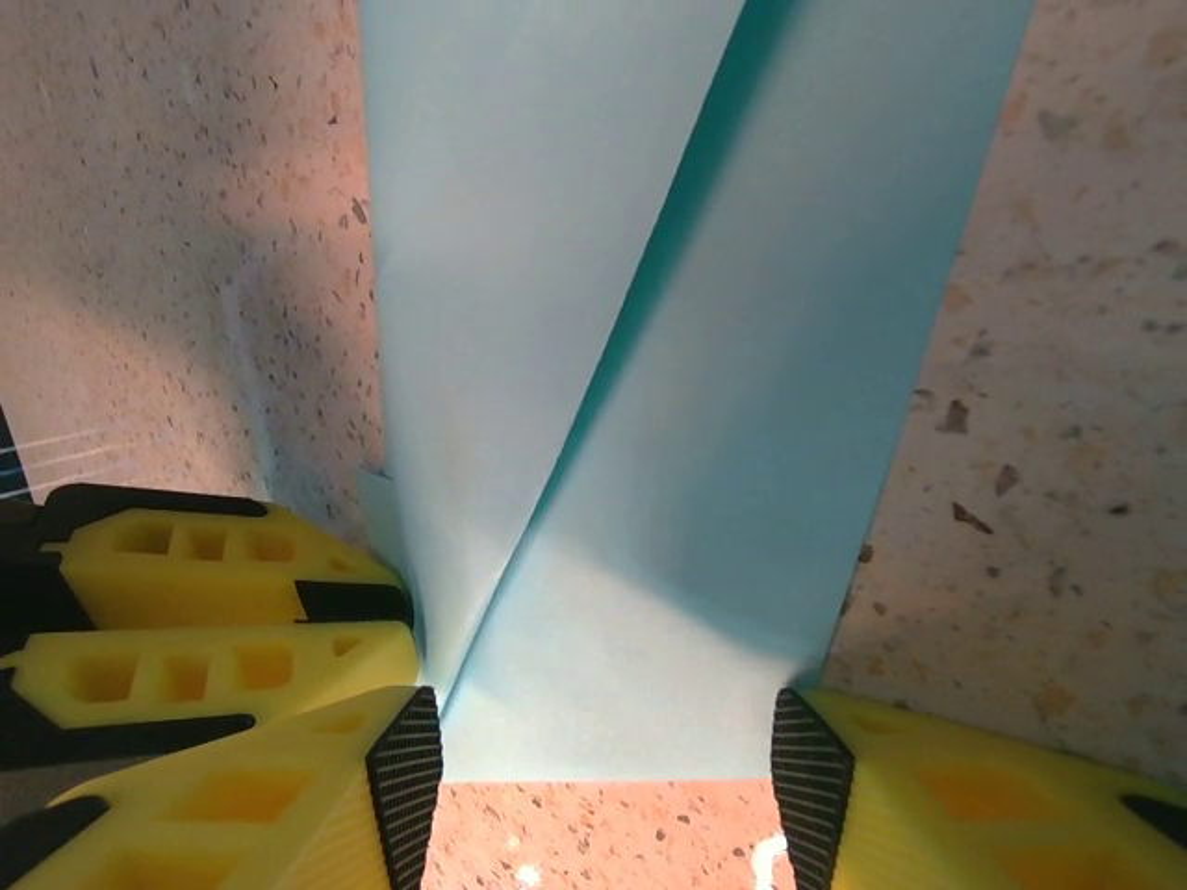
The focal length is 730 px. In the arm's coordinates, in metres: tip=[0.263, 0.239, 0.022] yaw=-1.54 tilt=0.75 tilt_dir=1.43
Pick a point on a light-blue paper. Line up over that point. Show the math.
Light-blue paper: pixel (624, 514)
Spot straight below the gripper: (682, 665)
Error right in the picture ≈ -0.010 m
Error up in the picture ≈ 0.020 m
Picture right, in the arm's axes = (cos(yaw), sin(yaw)) = (cos(-1.54), sin(-1.54)) = (0.031, -1.000)
Picture up, in the arm's axes = (-sin(yaw), cos(yaw)) = (1.000, 0.031)
Move = error right · picture right + error up · picture up = -0.010 · (0.031, -1.000) + 0.020 · (1.000, 0.031) = (0.020, 0.011) m
Goal = tip + move = (0.263, 0.239) + (0.020, 0.011) = (0.283, 0.250) m
Distance to move = √(0.020² + 0.011²) = 0.023 m
Already lined up (within 0.02 m)? 0.023 ≥ 0.02, so no
